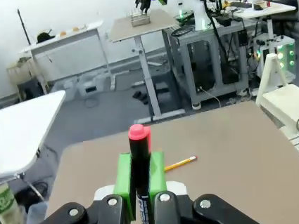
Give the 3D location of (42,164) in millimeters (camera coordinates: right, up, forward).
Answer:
(-1060, -535, 2361)

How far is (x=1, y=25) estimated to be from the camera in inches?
134.46

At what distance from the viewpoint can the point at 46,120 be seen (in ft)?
3.183

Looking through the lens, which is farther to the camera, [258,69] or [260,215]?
[258,69]

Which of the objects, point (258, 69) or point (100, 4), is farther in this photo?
point (100, 4)

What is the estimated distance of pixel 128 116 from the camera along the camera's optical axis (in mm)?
2843

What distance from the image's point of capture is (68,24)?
11.836 ft

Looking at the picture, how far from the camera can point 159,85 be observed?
2.726 m

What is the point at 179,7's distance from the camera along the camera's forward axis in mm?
2890

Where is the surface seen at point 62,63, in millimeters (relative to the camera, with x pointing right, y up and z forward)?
(-1394, 770, 3873)

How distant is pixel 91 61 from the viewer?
3.935m

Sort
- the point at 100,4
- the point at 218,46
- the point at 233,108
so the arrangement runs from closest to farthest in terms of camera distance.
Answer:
the point at 233,108, the point at 218,46, the point at 100,4

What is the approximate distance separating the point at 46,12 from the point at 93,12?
2.413ft

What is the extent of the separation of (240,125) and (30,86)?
3655mm

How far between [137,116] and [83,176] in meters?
2.163

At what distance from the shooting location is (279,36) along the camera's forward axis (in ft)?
8.023

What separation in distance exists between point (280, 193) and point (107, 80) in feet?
11.363
